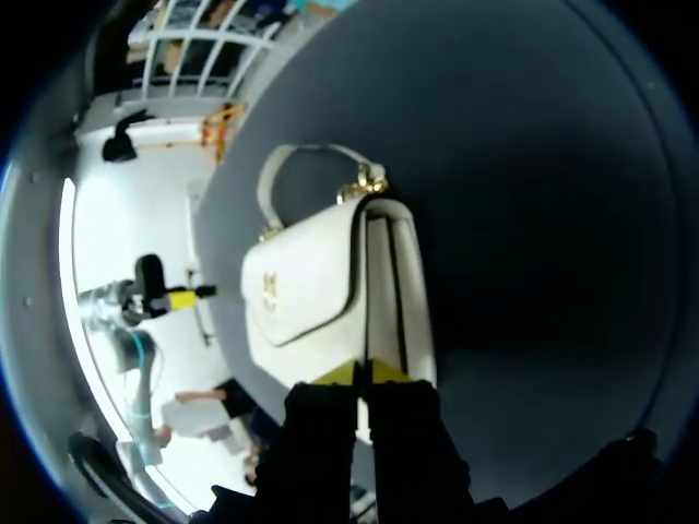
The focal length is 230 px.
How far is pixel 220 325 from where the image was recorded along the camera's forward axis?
28.51 inches

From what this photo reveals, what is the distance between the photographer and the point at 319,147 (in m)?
0.190

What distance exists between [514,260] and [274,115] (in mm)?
317

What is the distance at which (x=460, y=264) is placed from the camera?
0.129 meters

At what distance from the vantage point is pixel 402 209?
0.434 feet

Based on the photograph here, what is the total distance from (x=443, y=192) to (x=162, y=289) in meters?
0.460

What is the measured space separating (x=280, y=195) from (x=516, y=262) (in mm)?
248

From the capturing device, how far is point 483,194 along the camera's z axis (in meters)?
0.111

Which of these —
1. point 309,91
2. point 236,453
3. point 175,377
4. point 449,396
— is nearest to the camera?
point 449,396

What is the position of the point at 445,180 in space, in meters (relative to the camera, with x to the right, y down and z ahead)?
(0.050, -0.054, 0.125)

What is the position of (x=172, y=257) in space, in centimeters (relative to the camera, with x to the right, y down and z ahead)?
(-205.9, -16.0, 191.5)

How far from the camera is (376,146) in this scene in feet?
0.503

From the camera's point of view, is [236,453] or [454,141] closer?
[454,141]

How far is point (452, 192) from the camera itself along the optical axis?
0.406 feet

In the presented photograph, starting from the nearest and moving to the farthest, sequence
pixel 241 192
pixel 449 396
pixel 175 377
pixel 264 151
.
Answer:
pixel 449 396
pixel 264 151
pixel 241 192
pixel 175 377

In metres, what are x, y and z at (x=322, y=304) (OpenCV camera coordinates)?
(-0.020, 0.017, 0.121)

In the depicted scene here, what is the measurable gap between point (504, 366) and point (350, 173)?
0.179 m

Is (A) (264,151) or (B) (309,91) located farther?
(A) (264,151)

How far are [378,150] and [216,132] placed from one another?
11.317 ft

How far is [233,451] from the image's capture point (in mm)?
2019

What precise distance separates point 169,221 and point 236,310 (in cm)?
240.1

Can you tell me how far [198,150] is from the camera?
215.0 cm

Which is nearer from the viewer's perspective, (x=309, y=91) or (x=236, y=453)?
(x=309, y=91)
